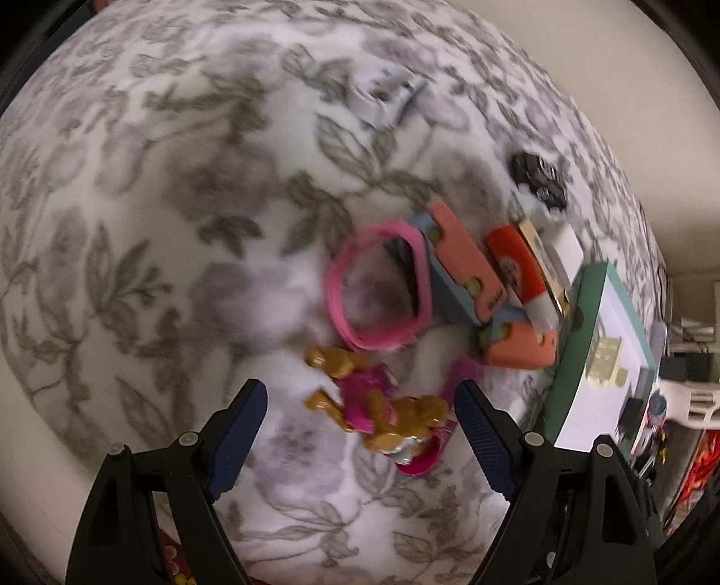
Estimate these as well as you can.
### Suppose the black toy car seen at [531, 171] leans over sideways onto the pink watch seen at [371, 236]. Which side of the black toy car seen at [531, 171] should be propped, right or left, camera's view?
left

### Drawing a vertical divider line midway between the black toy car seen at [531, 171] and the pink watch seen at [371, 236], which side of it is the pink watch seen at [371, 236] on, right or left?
left

